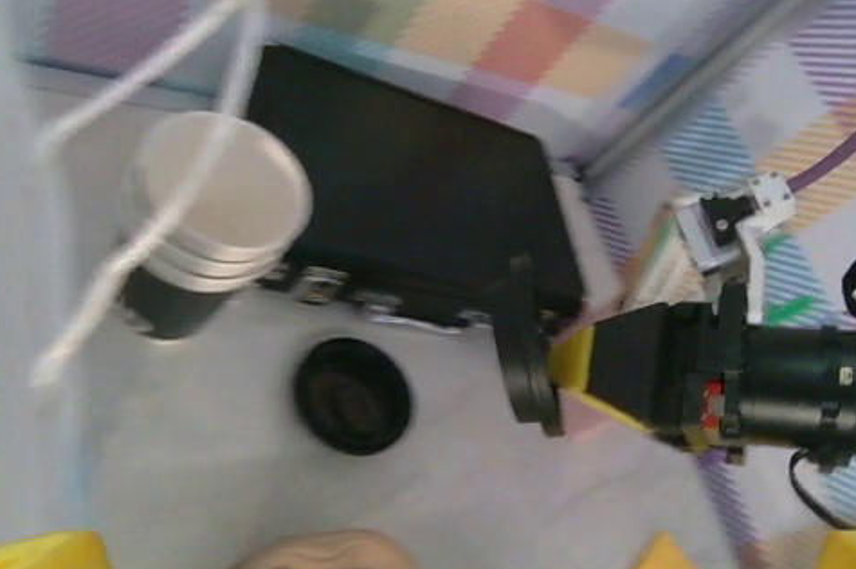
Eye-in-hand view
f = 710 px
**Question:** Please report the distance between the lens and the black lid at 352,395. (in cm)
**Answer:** about 51.2 centimeters

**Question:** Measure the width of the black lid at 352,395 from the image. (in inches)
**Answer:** about 3.4 inches

